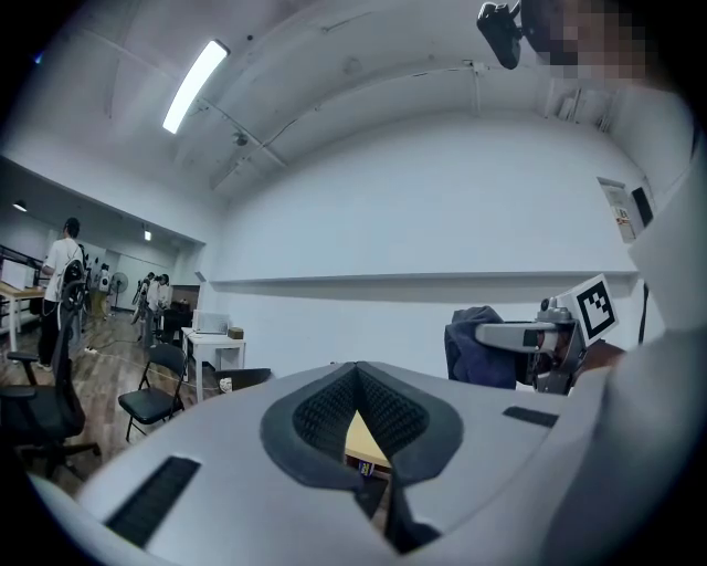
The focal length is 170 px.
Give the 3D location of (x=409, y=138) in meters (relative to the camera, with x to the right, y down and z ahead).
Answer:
(0.474, -1.229, 1.107)

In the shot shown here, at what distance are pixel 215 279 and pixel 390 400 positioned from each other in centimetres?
293.2

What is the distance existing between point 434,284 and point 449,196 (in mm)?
572

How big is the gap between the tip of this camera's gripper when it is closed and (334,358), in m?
1.200

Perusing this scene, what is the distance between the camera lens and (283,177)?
5.887ft

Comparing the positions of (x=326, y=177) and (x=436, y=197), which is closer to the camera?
(x=436, y=197)

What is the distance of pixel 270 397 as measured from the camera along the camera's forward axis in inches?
2.40

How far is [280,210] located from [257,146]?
906 millimetres

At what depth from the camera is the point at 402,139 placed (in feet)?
3.714

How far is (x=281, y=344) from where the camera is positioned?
144.9cm

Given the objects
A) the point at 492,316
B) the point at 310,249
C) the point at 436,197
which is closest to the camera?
the point at 492,316

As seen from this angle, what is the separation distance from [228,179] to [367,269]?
2.770 metres

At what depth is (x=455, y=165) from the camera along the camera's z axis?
903mm

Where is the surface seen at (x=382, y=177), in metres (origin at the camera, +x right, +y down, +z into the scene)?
(0.224, -0.809, 1.132)

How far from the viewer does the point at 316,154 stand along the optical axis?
1604mm

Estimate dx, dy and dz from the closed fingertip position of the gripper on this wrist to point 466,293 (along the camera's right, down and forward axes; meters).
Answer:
(0.673, 0.008, 0.776)

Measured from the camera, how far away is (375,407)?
0.081 m

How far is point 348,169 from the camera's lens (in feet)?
4.295

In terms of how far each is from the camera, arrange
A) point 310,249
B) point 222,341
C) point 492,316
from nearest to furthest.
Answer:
1. point 492,316
2. point 310,249
3. point 222,341

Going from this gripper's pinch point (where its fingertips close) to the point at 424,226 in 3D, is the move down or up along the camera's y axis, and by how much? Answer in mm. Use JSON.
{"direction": "up", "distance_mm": 399}

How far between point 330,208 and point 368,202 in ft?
1.092

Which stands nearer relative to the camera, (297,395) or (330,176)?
(297,395)

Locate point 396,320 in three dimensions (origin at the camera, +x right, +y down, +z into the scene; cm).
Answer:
(27.8, 24.0, 104.9)

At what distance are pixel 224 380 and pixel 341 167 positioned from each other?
216.9 centimetres

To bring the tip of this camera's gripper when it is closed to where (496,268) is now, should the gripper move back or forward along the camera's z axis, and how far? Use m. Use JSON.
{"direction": "forward", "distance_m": 0.596}

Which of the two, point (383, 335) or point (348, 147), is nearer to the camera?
point (383, 335)

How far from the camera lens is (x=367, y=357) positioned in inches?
42.43
